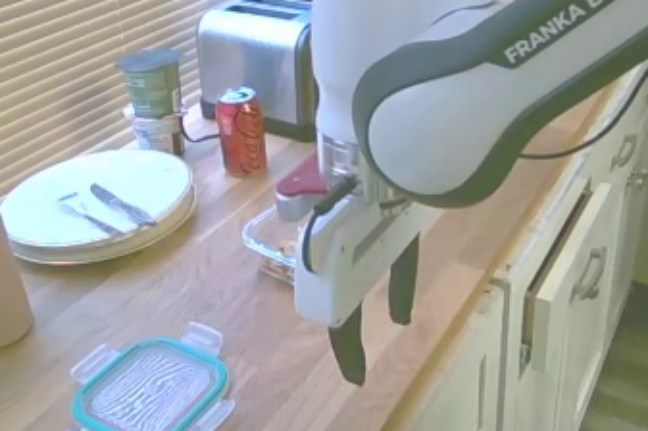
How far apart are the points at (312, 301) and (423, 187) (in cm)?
16.0
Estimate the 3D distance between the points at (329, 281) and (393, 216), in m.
0.098
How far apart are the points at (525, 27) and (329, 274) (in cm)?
23.2
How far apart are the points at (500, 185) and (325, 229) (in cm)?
15.2
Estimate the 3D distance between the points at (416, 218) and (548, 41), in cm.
29.1
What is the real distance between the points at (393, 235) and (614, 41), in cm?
28.2
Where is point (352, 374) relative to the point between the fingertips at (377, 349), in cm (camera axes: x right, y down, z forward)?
-2.3, 0.8, -4.5
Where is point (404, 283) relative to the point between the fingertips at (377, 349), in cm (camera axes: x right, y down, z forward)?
2.4, -5.6, 0.7
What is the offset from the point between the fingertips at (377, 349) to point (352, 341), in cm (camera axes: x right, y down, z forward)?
-2.4, -2.6, -7.1
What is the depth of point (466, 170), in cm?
40.9
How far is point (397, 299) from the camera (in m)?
0.688
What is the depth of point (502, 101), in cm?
39.2
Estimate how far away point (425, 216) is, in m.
0.657
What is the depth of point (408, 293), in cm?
67.8
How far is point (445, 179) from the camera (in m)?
0.414
